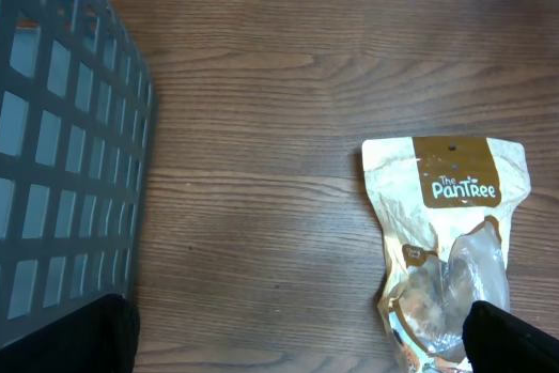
jaw alignment to the dark plastic grid basket seen at [57, 103] (cm):
left 12.3; up 3.6
required lateral move for the Pantree pouch seen at [447, 183]:
right
the dark plastic grid basket seen at [57, 103] offset from the gripper tips along pointing direction (cm):
10.8
distance from camera to the Pantree pouch seen at [447, 183] (cm):
28.1
